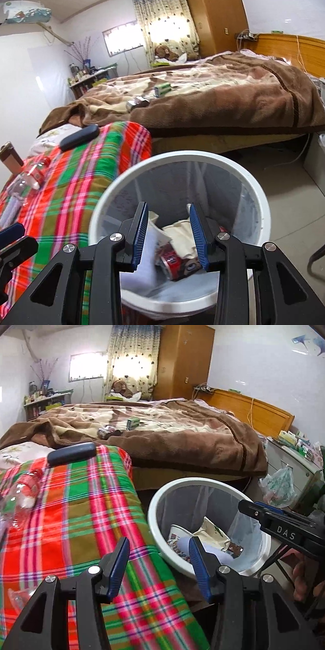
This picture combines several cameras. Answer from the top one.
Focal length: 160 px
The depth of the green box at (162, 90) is 76.7 cm.
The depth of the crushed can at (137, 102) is 73.0 cm.
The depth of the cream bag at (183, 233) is 23.2 cm.
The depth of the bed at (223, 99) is 54.9 cm.
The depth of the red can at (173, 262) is 19.6 cm.
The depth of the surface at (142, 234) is 8.8 cm.
